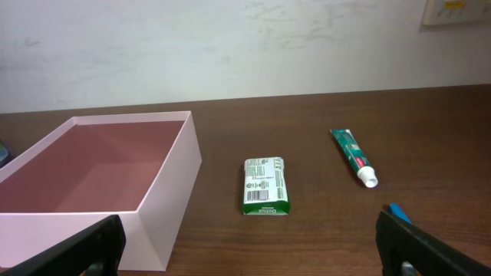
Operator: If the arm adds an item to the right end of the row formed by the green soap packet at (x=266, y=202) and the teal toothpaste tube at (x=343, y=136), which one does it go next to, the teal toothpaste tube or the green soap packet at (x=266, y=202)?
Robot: The teal toothpaste tube
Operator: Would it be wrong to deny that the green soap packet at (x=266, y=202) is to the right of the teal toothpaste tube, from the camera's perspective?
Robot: No
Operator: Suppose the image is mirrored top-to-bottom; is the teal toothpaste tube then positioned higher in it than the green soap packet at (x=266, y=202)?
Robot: No
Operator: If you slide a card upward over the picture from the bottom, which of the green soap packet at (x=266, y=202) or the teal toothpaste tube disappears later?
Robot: The teal toothpaste tube
